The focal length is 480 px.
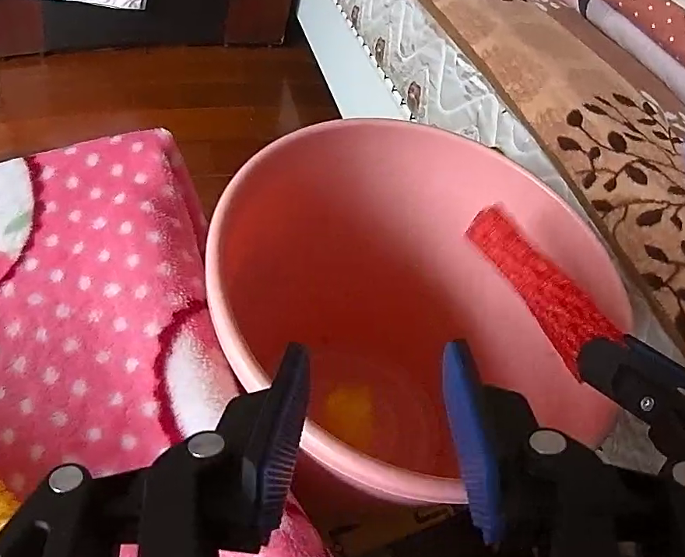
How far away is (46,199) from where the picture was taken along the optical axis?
23.0 centimetres

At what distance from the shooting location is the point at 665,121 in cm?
43.8

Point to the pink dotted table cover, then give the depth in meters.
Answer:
(72, 298), 0.208 meters

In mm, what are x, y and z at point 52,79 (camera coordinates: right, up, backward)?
(-823, 527, -1077)

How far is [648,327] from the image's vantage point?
0.356m

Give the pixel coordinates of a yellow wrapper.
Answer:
(349, 400)

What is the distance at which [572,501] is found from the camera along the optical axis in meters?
0.063

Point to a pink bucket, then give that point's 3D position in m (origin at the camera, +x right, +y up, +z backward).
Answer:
(260, 204), at (-0.043, 0.038, -0.247)

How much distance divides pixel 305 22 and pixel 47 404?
4.214 feet

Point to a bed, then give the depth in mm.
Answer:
(657, 143), 415 mm

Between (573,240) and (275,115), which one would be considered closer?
(573,240)

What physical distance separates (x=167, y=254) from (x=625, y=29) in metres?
0.702

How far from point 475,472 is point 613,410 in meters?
0.152

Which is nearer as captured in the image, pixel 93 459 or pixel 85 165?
pixel 93 459

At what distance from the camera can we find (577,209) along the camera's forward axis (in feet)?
1.379

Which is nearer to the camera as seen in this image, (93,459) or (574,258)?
(93,459)

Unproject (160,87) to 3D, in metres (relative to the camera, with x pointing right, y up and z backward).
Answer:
(-0.487, 0.488, -1.128)

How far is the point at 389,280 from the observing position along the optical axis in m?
0.366

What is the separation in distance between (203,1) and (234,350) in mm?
1278

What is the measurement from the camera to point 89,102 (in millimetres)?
1052

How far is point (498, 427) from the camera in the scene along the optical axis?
86mm
